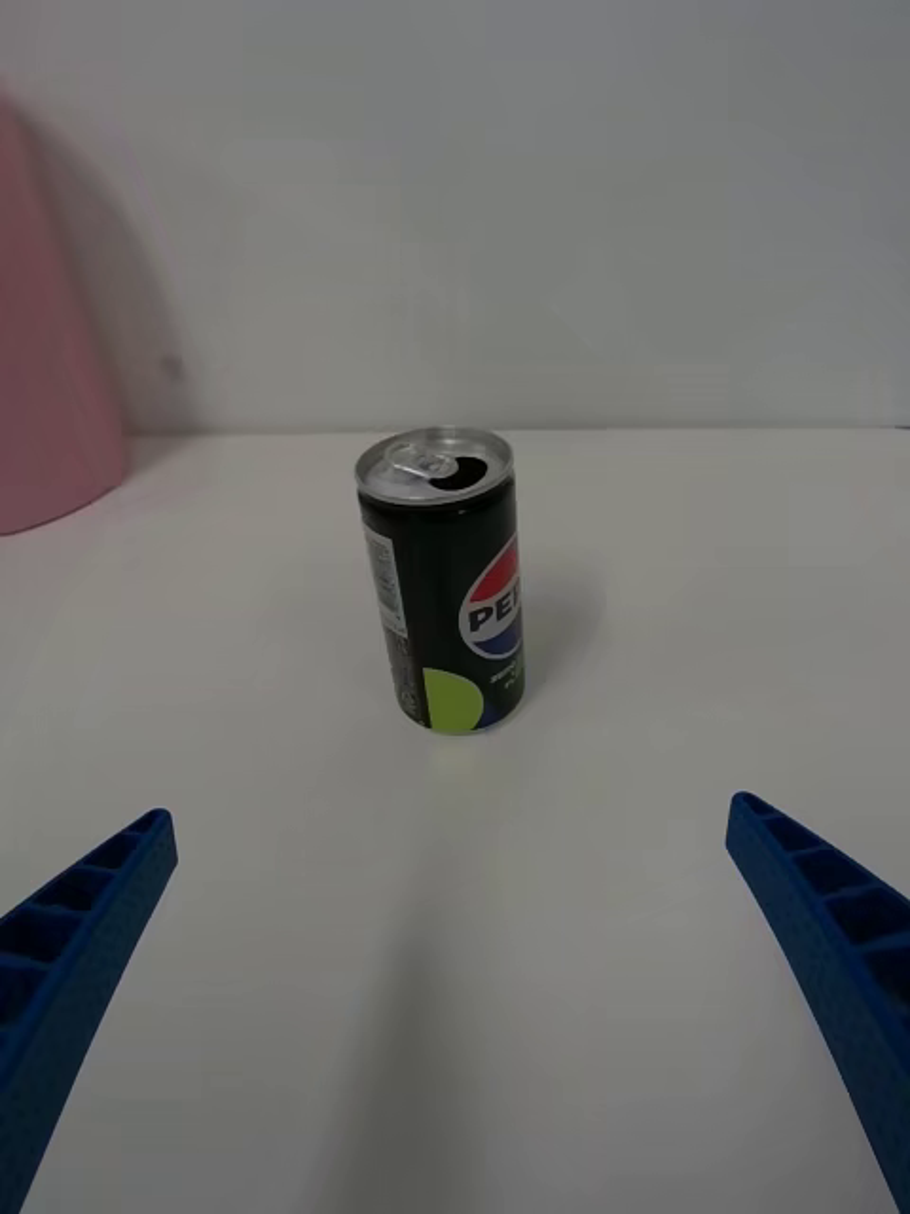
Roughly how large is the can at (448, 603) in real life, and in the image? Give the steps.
Physical span ~ 11.3 cm
Endpoints: (429, 430), (463, 735)
Span in the image = sqrt((463 - 429)**2 + (735 - 430)**2) = 307 px
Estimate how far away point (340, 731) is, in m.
0.293
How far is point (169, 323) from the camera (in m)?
0.502
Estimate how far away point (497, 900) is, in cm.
22.9
